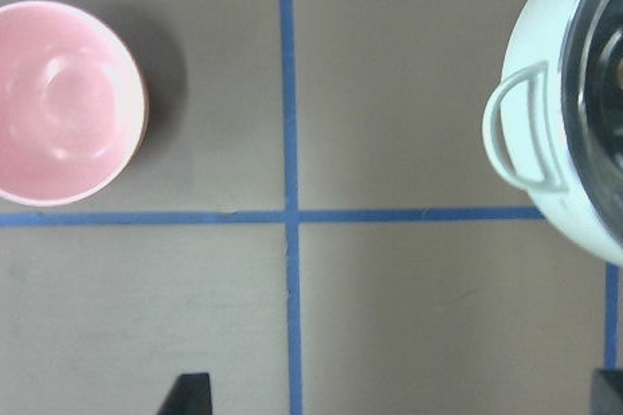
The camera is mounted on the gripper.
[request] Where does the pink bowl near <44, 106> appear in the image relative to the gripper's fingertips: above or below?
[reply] above
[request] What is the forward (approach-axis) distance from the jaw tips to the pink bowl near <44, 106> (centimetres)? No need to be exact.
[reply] about 30 cm
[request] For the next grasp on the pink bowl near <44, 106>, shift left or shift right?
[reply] left
